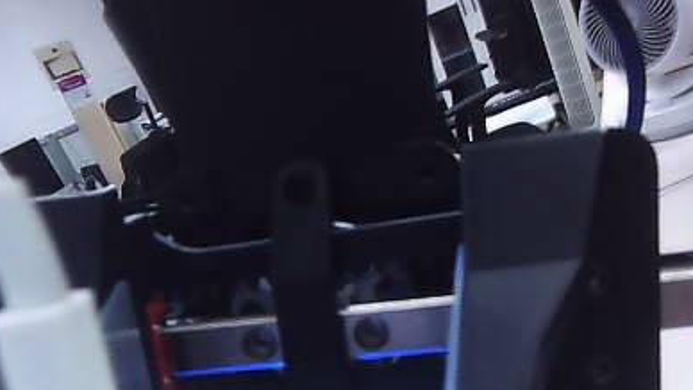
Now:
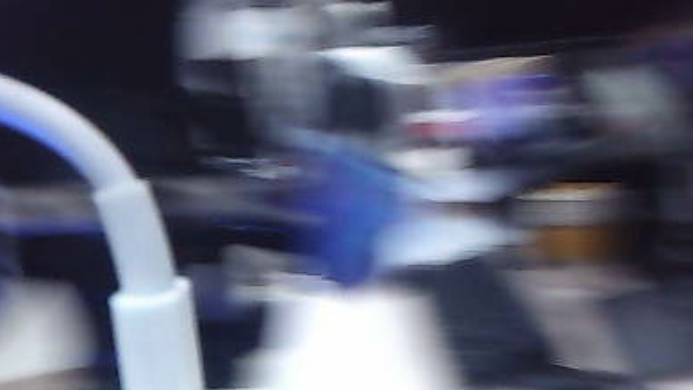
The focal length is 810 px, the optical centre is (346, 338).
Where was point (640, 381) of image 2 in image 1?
out of view
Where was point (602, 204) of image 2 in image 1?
out of view
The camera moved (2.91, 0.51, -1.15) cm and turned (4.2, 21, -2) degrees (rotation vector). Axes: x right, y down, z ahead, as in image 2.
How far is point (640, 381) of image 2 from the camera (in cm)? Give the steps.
In image 1: out of view, so can't triangulate
Depth by eye: about 83.8 cm
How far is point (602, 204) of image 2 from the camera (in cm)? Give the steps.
In image 1: out of view, so can't triangulate
Depth by eye: about 113.3 cm
